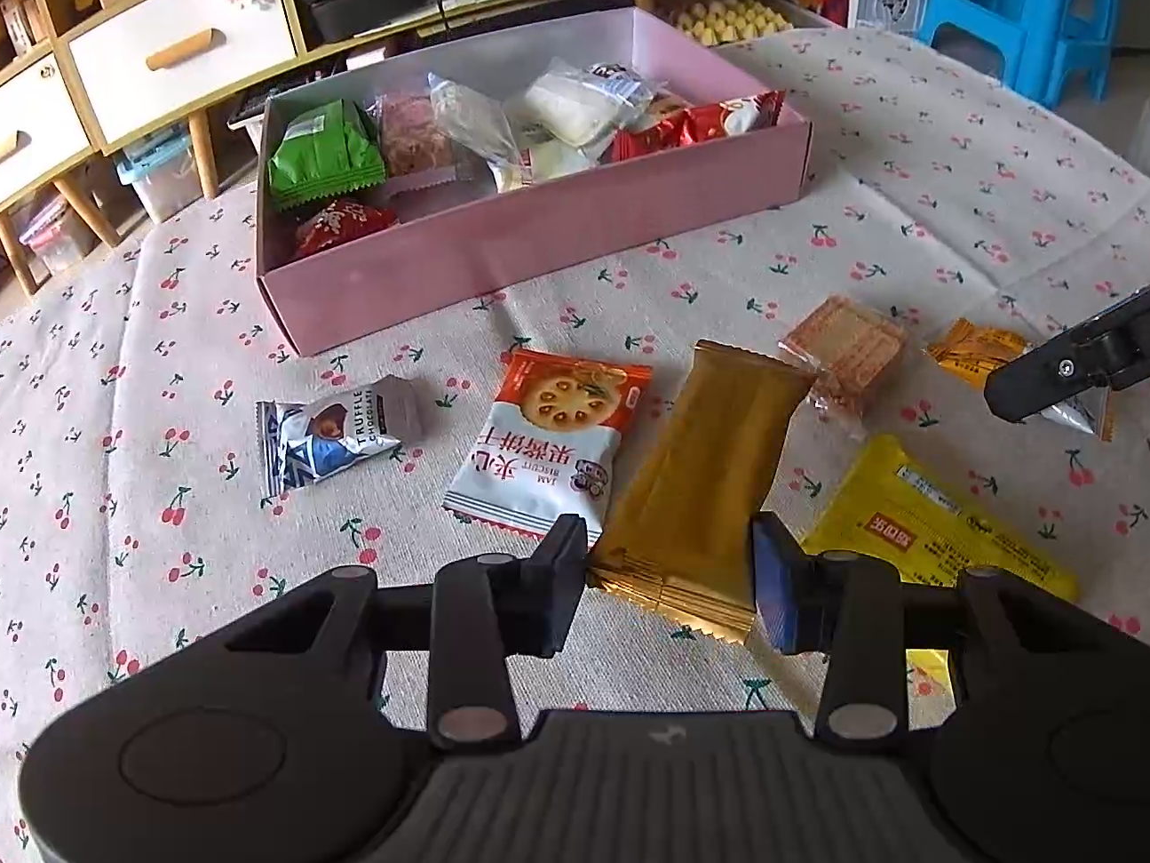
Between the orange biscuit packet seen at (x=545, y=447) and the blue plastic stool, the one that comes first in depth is the orange biscuit packet.
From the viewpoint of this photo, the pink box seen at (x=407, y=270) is nine inches away.
